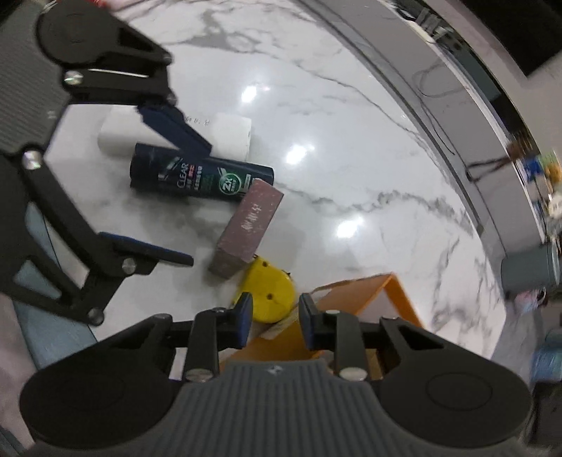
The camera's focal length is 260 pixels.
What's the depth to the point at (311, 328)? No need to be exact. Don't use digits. Four inches.
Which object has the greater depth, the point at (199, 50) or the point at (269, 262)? The point at (199, 50).
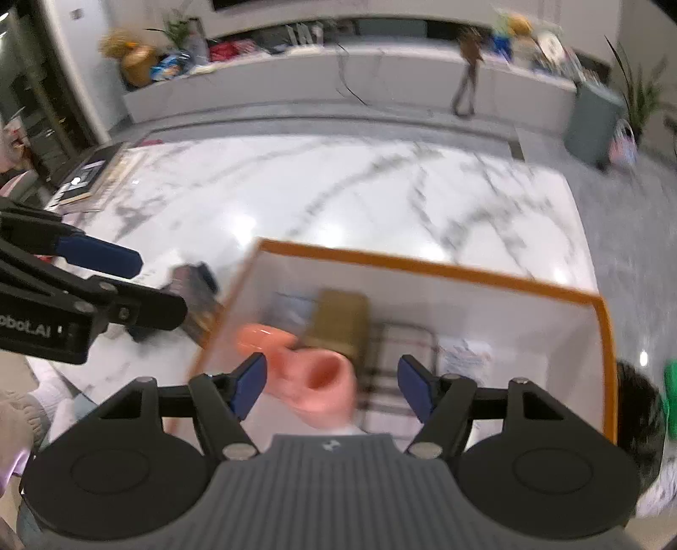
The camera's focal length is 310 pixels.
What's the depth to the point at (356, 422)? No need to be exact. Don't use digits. Eleven inches.
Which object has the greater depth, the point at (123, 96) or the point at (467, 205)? The point at (123, 96).
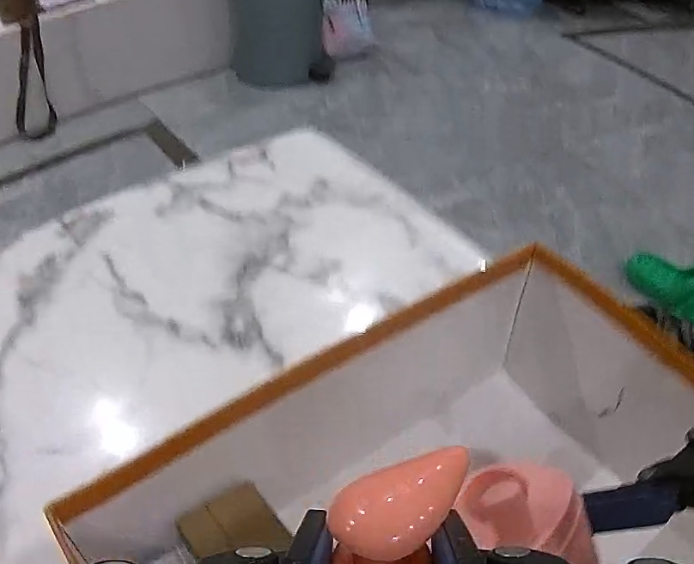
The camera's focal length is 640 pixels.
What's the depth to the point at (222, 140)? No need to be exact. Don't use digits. Fifty-nine inches.
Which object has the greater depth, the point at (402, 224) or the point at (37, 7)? The point at (37, 7).
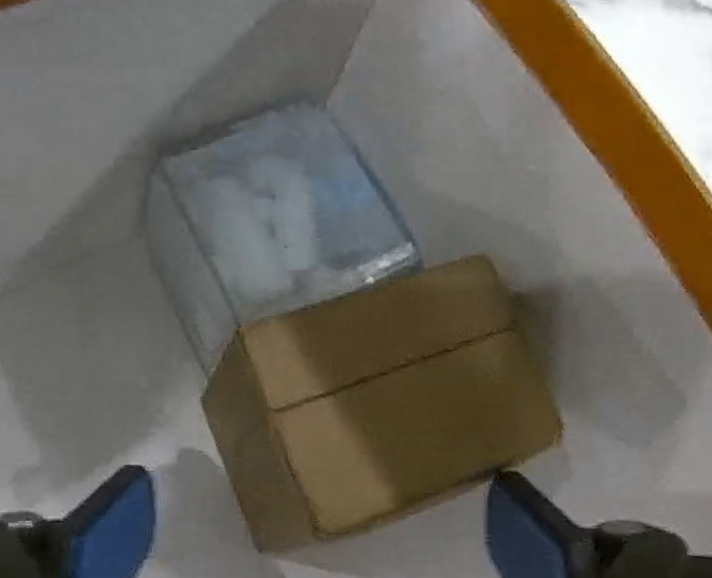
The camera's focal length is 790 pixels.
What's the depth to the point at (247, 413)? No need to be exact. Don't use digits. Six inches.
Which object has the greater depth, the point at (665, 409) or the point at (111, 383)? The point at (111, 383).
